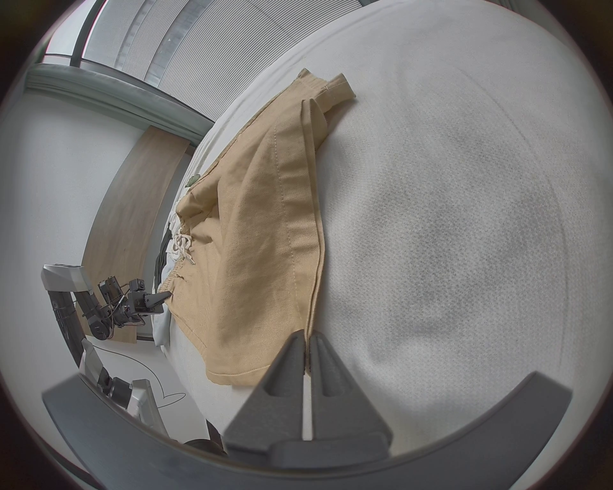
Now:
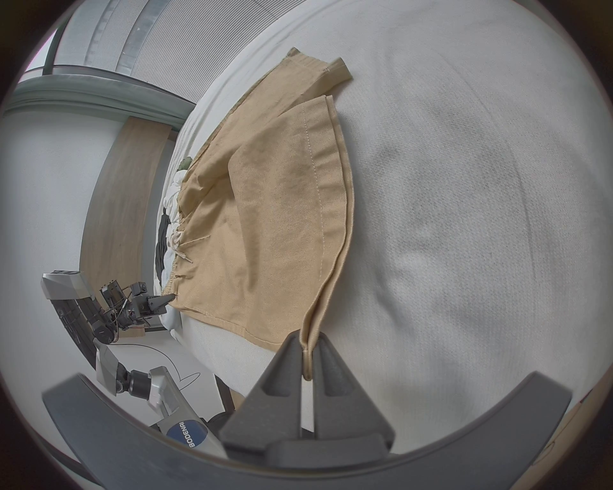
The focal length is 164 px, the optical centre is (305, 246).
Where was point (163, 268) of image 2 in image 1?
[160, 282]
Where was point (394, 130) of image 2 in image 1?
[404, 163]
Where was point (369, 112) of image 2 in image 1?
[374, 139]
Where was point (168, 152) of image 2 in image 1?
[183, 166]
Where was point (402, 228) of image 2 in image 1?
[404, 303]
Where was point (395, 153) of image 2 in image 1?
[404, 195]
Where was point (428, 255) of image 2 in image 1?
[435, 343]
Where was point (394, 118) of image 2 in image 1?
[404, 147]
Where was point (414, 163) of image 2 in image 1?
[429, 210]
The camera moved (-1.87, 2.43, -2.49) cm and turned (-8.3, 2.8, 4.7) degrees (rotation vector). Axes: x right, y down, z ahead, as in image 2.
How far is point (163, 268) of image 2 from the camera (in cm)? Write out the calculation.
Match in image 1: (160, 282)
Lens distortion: too large to triangulate
Depth ≈ 47.6 cm
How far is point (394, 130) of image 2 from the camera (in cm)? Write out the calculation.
Match in image 1: (404, 163)
Lens distortion: too large to triangulate
Depth ≈ 9.9 cm
